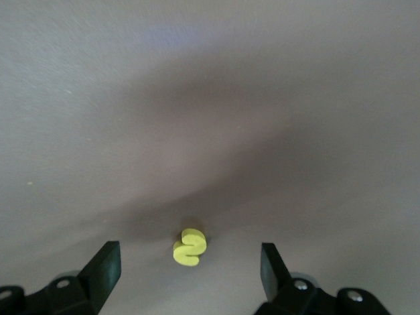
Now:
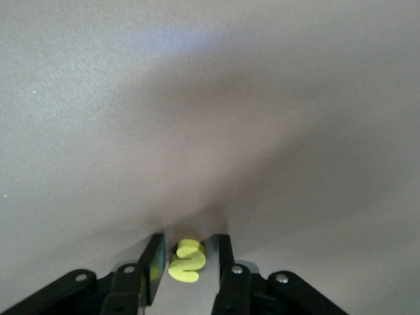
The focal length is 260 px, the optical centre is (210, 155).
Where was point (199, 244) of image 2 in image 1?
[201, 233]
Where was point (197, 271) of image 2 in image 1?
[198, 256]
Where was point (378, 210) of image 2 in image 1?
[347, 209]
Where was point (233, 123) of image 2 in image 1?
[239, 131]
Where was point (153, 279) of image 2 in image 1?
on the gripper
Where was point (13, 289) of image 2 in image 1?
[25, 270]
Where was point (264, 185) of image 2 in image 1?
[259, 185]
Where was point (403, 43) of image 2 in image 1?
[375, 77]
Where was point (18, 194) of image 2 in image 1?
[41, 182]
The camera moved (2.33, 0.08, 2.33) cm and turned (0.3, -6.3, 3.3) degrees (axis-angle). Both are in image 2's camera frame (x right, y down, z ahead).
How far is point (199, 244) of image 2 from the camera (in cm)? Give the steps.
Same point in image 1: (201, 233)
Lens distortion: small
Corrected for the turn = (201, 233) rotated by (-0.3, 6.3, -3.3) degrees = (234, 234)
Shift in x = 234 − 199 = 35 px
Pixels from centre = 234 − 210 = 24 px
Depth = (focal length × move right − pixels from centre × move ahead) / shift = (260 × 2.33 − 24 × 2.33) / 35 = (605.8 − 55.92) / 35 = 549.88 / 35 = 15.7 cm
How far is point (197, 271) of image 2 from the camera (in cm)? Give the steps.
Same point in image 1: (198, 256)
Lens distortion: small
Corrected for the turn = (198, 256) rotated by (-0.3, 6.3, -3.3) degrees = (233, 257)
Shift in x = 233 − 197 = 36 px
Pixels from centre = 233 − 210 = 23 px
Depth = (focal length × move right − pixels from centre × move ahead) / shift = (260 × 2.33 − 23 × 2.33) / 36 = (605.8 − 53.59) / 36 = 552.21 / 36 = 15.3 cm
